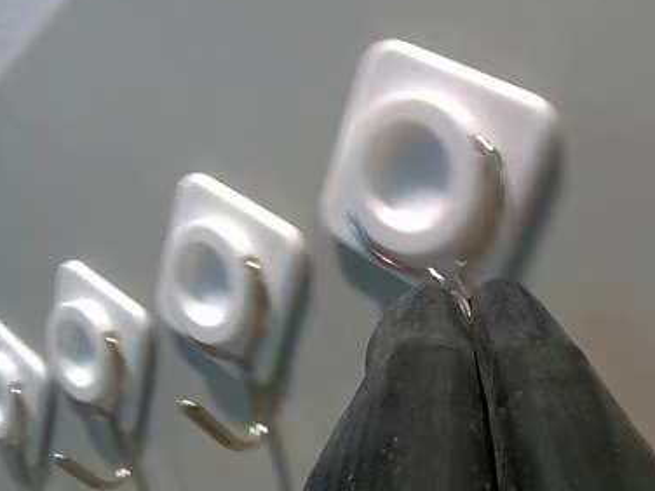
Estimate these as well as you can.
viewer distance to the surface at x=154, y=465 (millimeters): 207
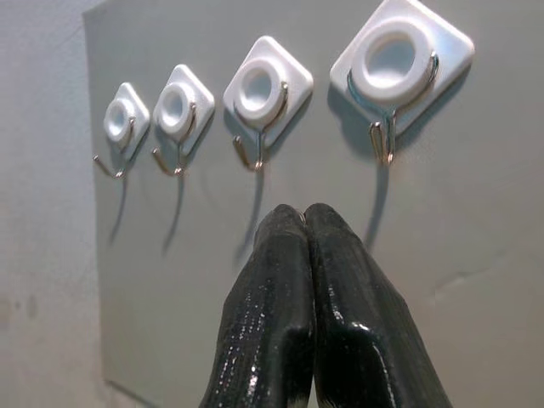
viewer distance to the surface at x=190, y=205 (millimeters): 205
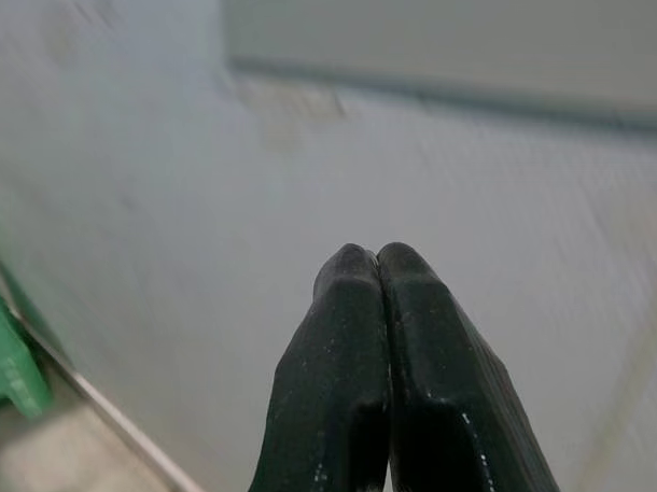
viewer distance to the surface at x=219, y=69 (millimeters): 271
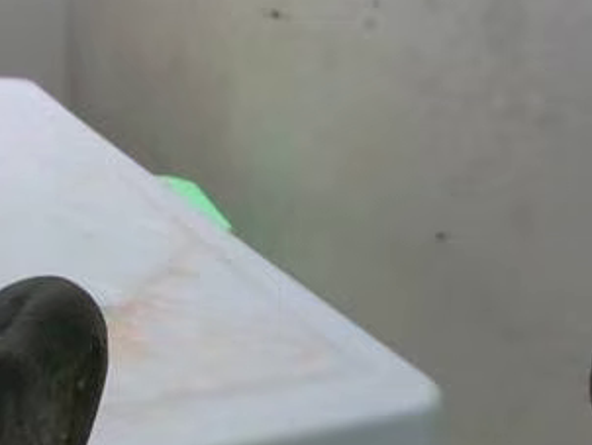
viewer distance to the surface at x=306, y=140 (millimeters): 956
